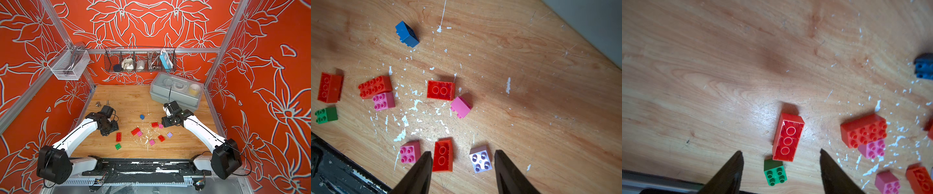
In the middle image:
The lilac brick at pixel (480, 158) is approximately 3 cm in width.
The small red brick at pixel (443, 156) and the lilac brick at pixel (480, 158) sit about 7 cm from each other.
